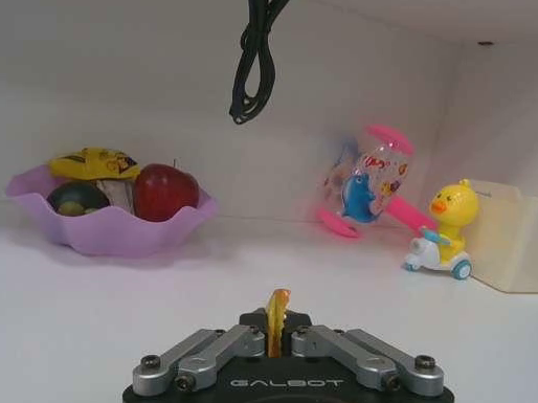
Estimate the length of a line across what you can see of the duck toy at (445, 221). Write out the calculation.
Actual size ≈ 10.9 cm
Endpoints: (437, 269), (452, 184)
Size in the image = √((452 - 437)² + (269 - 184)²) = 86 px
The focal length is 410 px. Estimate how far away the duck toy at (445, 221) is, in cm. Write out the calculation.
Depth = focal length × actual size / size in the image = 410 × 10.9 / 86 = 52.0 cm
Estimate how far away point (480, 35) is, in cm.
60.8
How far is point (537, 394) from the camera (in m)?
0.305
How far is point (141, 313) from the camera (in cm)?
31.4
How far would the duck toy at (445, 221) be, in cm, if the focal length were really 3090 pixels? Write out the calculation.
Depth = focal length × actual size / size in the image = 3090 × 10.9 / 86 = 391.6 cm
